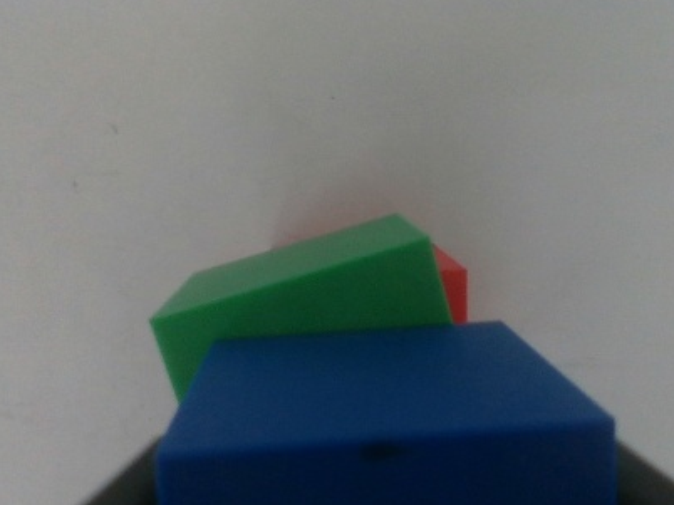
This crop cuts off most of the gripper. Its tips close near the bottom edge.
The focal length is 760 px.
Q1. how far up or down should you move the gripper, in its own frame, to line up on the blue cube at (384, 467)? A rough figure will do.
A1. 2 cm up

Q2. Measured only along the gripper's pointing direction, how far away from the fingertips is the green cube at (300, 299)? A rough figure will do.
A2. 2 cm

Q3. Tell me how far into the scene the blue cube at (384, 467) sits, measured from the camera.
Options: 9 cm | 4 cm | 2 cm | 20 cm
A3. 9 cm

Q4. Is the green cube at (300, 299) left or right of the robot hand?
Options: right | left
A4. left

